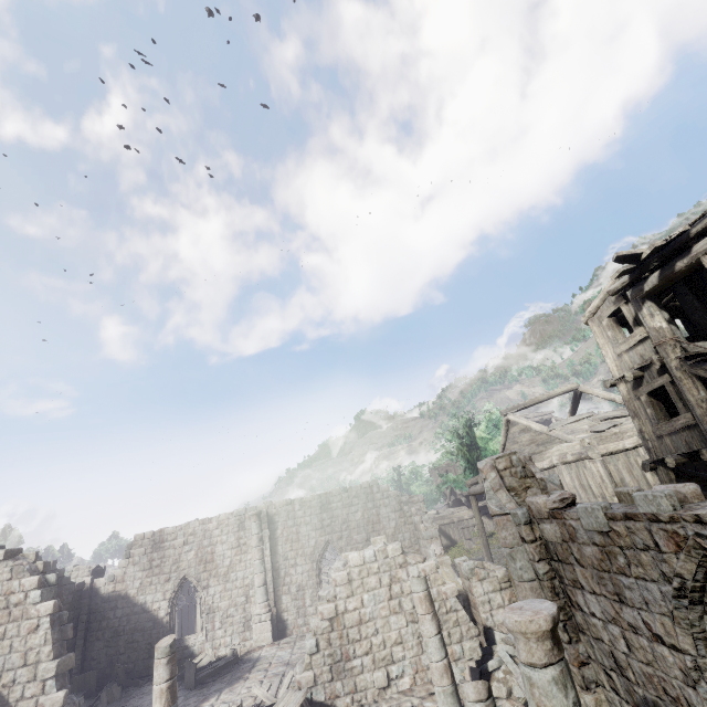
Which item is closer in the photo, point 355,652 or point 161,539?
point 355,652

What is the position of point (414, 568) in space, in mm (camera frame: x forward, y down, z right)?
(12508, 7602, 2169)

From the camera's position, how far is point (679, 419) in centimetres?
1049

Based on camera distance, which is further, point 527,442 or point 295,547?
point 295,547

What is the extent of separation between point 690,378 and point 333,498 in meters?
18.4

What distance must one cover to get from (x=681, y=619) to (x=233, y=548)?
70.2ft

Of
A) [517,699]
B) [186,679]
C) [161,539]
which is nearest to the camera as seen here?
[517,699]

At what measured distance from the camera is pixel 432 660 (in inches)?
358

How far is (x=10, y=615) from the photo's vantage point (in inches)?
455

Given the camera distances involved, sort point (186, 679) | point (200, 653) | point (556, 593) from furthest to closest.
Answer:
point (200, 653) → point (186, 679) → point (556, 593)

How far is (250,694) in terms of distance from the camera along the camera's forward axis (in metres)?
13.3

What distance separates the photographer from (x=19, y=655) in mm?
11117

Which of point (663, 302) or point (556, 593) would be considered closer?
point (556, 593)

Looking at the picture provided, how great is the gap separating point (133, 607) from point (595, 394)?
93.1 feet

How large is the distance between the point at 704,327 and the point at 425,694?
14038 mm

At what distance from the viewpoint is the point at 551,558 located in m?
7.48

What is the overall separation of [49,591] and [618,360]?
2116cm

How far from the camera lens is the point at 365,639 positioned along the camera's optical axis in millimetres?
11602

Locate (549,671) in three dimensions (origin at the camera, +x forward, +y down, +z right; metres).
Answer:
(3.58, 3.21, 1.98)

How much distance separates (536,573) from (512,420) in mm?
13392

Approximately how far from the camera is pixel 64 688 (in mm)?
11125

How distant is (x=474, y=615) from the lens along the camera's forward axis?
485 inches

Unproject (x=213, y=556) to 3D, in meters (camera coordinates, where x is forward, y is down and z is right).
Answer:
(20.70, 11.87, -8.18)
